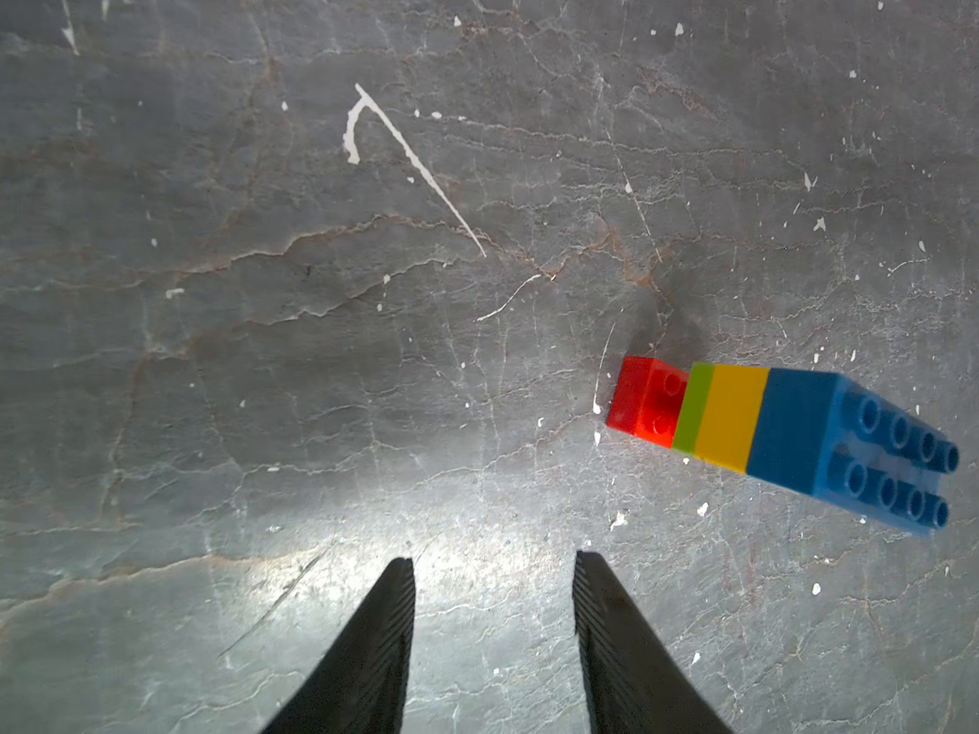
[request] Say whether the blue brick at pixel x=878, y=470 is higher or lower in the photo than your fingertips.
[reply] higher
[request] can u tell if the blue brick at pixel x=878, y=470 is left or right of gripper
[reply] right
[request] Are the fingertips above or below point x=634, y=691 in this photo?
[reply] above
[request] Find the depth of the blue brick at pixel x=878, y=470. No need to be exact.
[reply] 125 mm
